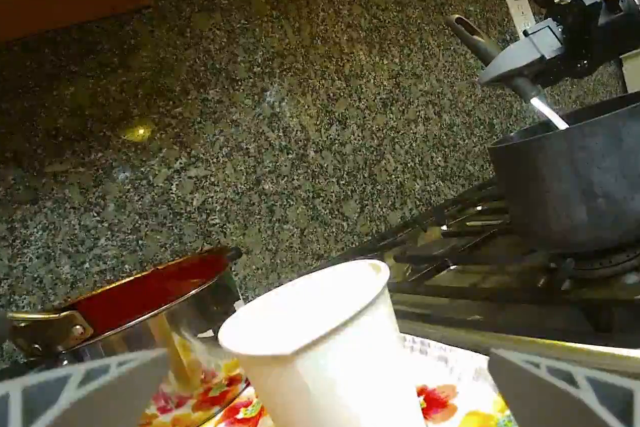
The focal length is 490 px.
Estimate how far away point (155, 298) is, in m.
0.366
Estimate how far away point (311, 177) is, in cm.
76.4
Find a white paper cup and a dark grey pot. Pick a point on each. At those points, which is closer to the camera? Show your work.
White paper cup: at (332, 393), depth ≈ 19.0 cm
Dark grey pot: at (591, 176), depth ≈ 33.0 cm
Depths: 19.0 < 33.0
Closer to the camera: white paper cup
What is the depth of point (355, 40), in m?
0.816
